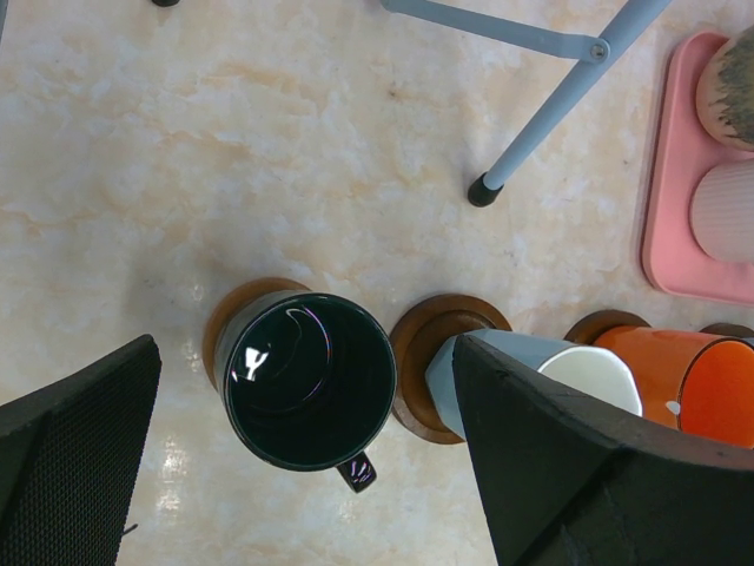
Looking down the gripper's axis, the fingertips are behind the ribbed white cup at x=742, y=215 by 22 cm.
Centering the tool tip on the ribbed white cup at x=742, y=215 calls for a sideways translation of 35 cm right.
In the left-right direction, the pink tray at x=683, y=271 is displaced from the claw by 33 cm right.
To center on the orange cup at x=710, y=407, the arm must translate right.
